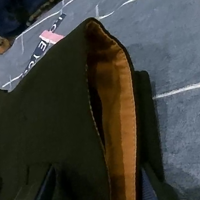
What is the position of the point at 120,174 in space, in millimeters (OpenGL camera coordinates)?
(12, -44, -111)

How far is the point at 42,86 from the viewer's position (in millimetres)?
158

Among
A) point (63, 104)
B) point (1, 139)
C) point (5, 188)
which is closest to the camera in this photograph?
point (63, 104)

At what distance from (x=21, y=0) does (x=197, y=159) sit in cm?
44.1

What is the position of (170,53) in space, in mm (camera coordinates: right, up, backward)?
(55, 37, -143)

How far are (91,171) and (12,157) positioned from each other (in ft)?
0.454

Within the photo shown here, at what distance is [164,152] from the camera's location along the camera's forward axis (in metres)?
0.119

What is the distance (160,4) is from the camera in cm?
17.0

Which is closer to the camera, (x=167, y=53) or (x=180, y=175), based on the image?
(x=180, y=175)

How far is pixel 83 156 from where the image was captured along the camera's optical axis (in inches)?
4.58

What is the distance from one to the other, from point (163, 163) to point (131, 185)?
27mm

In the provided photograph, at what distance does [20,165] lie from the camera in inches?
7.29

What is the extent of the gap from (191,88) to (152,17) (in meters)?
0.086

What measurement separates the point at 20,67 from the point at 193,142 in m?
0.344

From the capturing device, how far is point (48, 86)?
5.91 inches

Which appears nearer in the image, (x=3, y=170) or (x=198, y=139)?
(x=198, y=139)

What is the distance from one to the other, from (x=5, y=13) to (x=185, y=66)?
0.452 metres

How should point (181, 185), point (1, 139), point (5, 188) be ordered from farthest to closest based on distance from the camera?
point (1, 139) → point (5, 188) → point (181, 185)

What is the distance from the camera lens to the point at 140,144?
114 mm

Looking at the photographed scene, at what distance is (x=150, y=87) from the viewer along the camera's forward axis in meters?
0.137

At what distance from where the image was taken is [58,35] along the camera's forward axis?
0.966 feet

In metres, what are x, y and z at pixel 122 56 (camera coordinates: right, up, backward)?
(0.015, 0.029, -0.131)

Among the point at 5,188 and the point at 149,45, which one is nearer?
the point at 149,45
